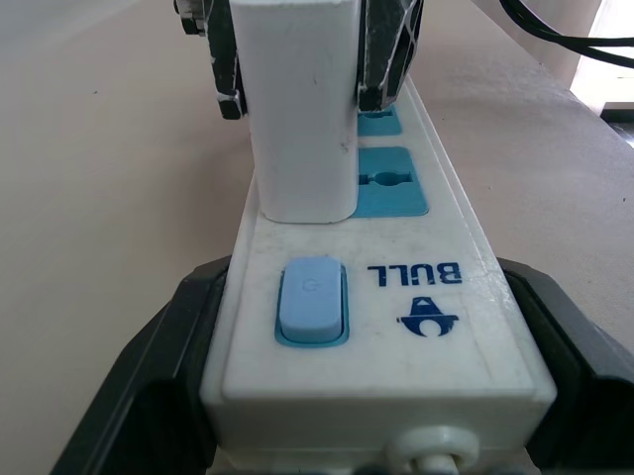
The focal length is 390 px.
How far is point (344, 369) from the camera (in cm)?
6.1
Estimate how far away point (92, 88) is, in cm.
23.3
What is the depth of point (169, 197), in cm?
15.0
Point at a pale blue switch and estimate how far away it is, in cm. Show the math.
Position in the image: (311, 316)
Edge pixels: (280, 300), (341, 300)
Size in the image = 341 - 280 = 61 px
Actual size: about 1.0 cm
Depth = focal length * actual size / size in the image = 390 * 1.0 / 61 = 6.4 cm
